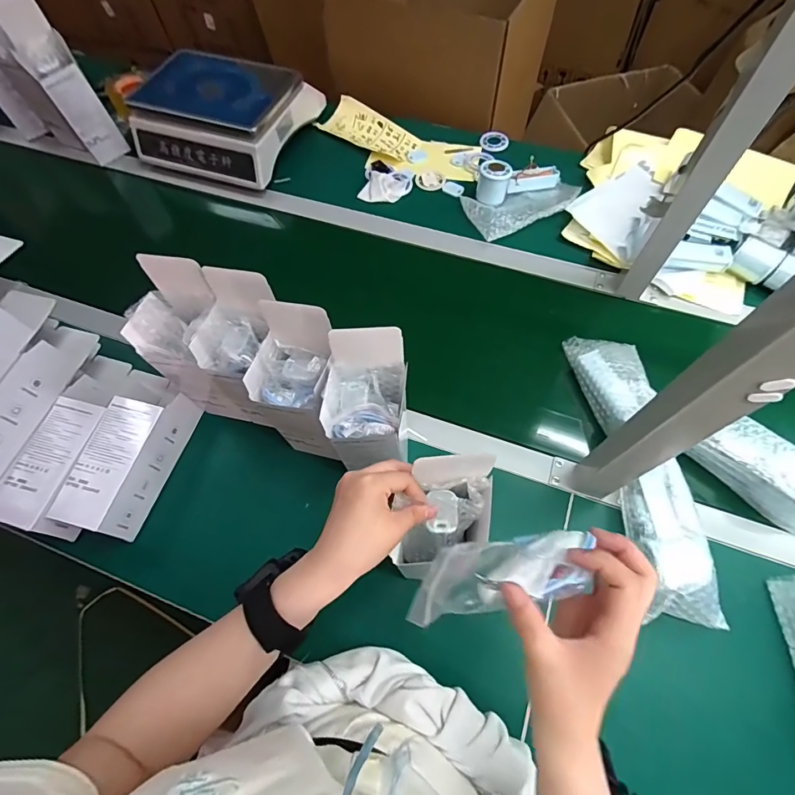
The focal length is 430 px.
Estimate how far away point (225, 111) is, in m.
0.79
